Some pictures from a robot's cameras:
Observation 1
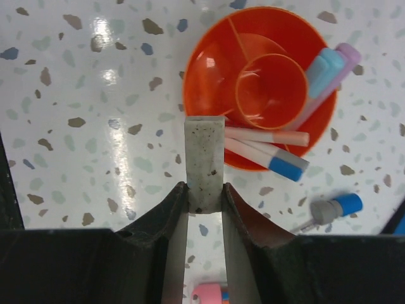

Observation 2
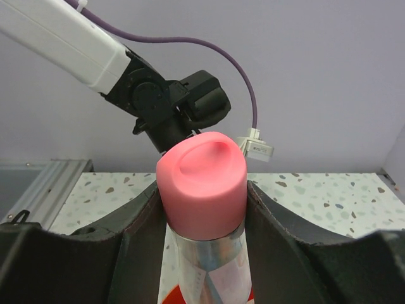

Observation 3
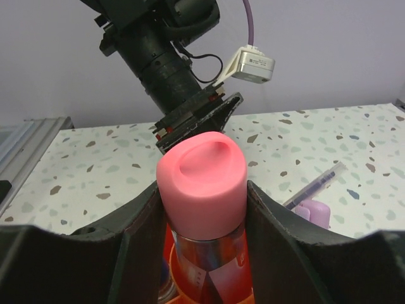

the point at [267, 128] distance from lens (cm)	47.1
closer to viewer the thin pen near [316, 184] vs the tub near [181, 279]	tub
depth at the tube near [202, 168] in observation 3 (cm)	11.2
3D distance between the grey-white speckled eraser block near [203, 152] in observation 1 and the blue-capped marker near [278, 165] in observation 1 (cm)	12.5
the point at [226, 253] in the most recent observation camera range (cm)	12.5
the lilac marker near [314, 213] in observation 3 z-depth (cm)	16.7
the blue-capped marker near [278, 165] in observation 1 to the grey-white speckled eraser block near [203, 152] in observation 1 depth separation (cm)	10.4
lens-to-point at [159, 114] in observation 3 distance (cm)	54.5
